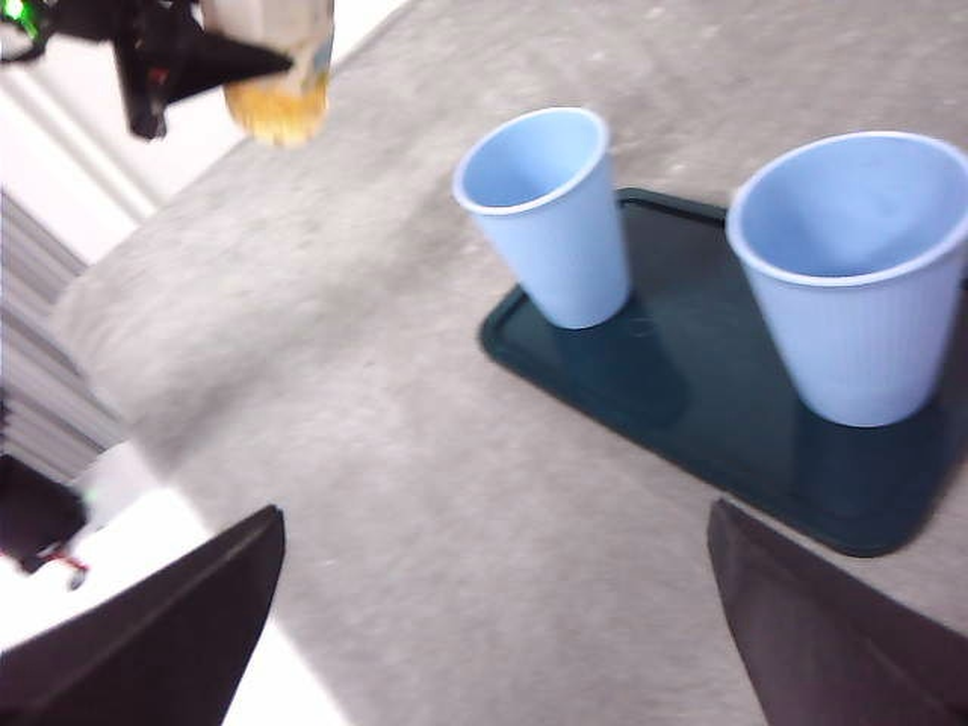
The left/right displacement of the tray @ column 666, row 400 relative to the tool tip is 8.9 centimetres to the right.
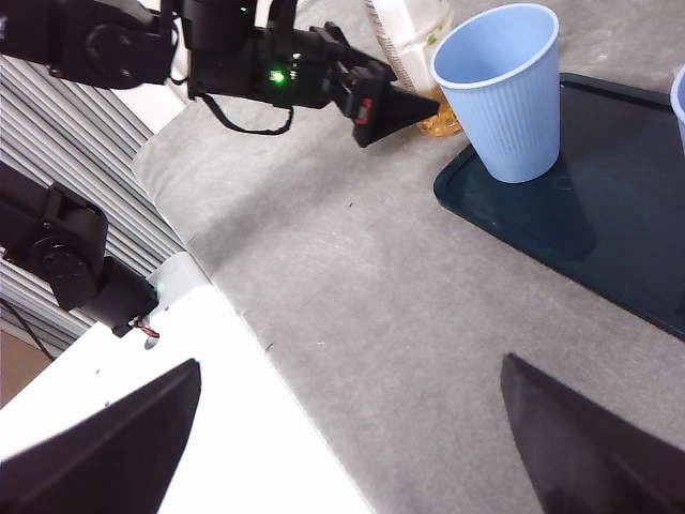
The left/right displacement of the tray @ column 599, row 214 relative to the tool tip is 16.9 centimetres to the right.
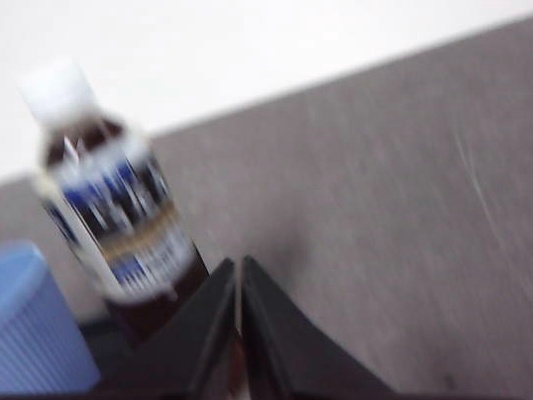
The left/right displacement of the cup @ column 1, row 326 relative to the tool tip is 12.8 centimetres to the left.
